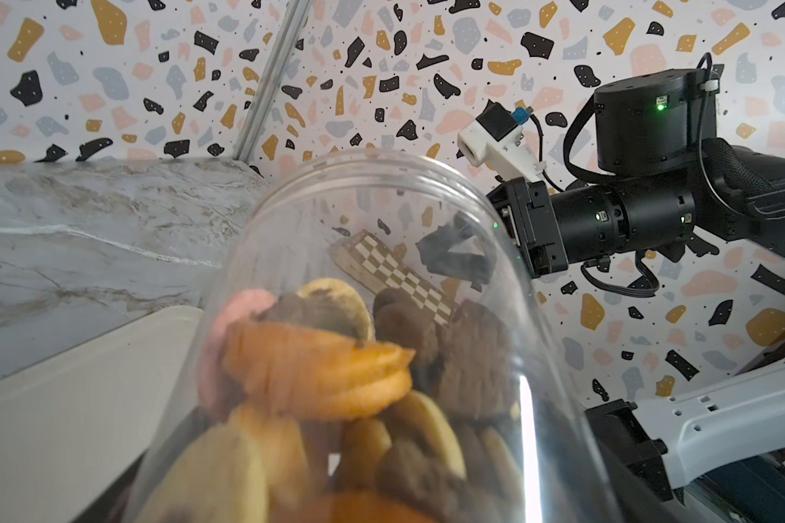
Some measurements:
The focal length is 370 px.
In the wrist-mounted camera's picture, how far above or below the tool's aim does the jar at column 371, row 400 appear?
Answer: Up: 1.6 in
